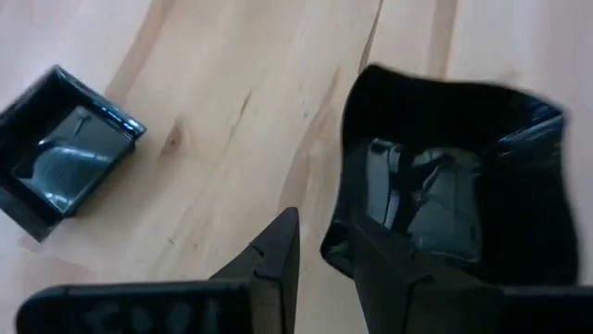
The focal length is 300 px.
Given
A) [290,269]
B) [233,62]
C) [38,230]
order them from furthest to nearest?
[233,62] → [38,230] → [290,269]

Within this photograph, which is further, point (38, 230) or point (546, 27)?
point (546, 27)

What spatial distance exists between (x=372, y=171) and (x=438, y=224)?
39 mm

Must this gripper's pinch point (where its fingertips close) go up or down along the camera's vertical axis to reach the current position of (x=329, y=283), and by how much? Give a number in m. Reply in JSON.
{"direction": "down", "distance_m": 0.031}

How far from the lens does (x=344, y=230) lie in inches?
4.03

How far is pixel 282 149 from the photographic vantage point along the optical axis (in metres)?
0.15

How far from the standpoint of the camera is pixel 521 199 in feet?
0.40

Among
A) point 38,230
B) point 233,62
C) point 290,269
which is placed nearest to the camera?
point 290,269

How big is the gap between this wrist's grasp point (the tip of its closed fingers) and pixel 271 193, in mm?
43

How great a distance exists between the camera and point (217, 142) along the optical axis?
0.15 metres

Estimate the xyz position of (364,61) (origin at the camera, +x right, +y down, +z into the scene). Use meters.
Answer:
(0.037, -0.061, 0.169)

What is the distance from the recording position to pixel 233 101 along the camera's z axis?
0.16 meters

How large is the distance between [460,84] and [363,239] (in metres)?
0.09

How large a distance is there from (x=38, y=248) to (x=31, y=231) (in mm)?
16

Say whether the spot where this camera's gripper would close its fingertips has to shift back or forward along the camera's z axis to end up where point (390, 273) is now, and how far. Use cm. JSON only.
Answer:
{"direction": "back", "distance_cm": 4.0}

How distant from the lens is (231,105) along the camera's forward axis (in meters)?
0.16

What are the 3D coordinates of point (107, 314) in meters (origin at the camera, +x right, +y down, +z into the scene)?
(-0.023, 0.018, 0.036)

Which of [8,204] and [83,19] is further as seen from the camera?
[83,19]

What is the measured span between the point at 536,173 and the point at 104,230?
0.620ft

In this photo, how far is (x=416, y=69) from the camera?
0.17m

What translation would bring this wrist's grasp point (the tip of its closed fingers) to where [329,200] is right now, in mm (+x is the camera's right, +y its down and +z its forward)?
(4, -4, 35)

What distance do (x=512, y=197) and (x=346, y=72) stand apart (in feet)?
0.33

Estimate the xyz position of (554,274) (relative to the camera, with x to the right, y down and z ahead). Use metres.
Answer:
(0.089, 0.036, 0.103)

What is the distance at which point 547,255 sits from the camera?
4.21 inches

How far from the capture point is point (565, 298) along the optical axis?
3.6 cm

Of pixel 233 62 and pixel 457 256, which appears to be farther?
pixel 233 62

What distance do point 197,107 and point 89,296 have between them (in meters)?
0.14
